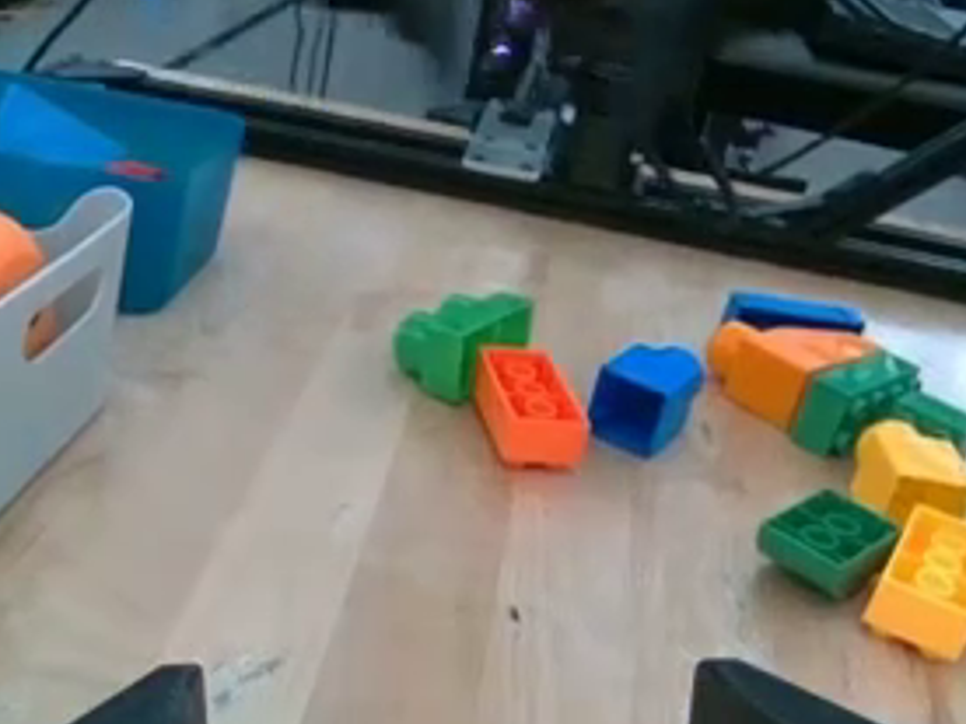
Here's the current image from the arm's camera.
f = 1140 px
<question>Would light from a torch held at the orange brick located at <932, 592> have to travel right or left across the picture to reach the blue brick located at <652, 379>?</question>
<answer>left</answer>
<question>For someone standing in front of the camera and facing it, is the orange brick located at <932, 592> to their right or left?</question>
<answer>left</answer>
<question>If you swept your eyes down from the top edge of the picture, which of the green brick located at <831, 540> or the blue brick located at <652, 379> would you come to first?</question>
<answer>the blue brick</answer>
<question>The green brick located at <831, 540> is not as close as the blue brick located at <652, 379> to which side edge of the photo, right or left?</question>
<answer>left</answer>
